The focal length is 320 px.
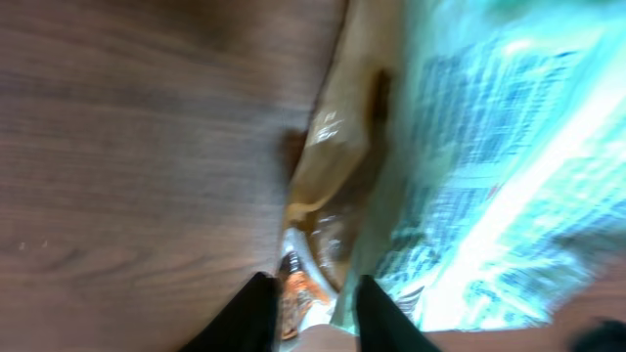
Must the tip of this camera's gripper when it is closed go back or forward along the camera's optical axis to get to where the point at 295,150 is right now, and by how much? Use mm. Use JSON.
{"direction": "forward", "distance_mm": 29}

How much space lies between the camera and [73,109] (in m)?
0.107

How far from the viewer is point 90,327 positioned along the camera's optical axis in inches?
8.11

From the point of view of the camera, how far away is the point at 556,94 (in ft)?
0.381

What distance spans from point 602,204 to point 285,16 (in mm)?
175

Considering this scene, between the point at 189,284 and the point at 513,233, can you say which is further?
the point at 189,284

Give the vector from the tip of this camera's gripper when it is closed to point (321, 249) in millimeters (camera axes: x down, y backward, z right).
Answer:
(-3, -40, 4)

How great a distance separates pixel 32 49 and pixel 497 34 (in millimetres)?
143

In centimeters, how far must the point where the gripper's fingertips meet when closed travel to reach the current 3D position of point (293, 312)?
5.2

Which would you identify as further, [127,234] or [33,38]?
[127,234]

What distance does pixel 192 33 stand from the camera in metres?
0.094

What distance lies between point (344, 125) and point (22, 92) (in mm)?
108

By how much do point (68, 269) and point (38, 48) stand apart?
0.121 m

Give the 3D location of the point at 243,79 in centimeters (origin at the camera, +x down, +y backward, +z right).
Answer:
(-3.2, -10.4, -2.3)

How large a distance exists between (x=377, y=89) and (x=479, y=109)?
0.126 ft

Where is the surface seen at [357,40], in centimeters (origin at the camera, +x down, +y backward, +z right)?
(-4.3, -10.0, 1.4)

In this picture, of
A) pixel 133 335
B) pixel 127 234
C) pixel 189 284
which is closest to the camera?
pixel 127 234

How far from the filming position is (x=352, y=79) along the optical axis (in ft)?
0.358

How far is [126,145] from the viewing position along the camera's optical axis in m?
0.117

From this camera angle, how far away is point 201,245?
15.8cm

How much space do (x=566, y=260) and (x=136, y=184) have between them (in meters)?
0.228

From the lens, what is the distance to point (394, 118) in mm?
117

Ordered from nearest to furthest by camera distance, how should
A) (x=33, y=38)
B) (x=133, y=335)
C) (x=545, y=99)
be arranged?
(x=33, y=38), (x=545, y=99), (x=133, y=335)

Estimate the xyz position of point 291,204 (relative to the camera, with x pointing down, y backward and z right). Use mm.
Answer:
(12, -136, -9)

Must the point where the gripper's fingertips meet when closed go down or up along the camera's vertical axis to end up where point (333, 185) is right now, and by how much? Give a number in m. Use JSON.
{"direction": "up", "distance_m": 0.030}

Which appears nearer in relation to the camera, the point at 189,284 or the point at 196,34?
the point at 196,34

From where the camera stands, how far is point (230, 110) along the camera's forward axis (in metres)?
0.111
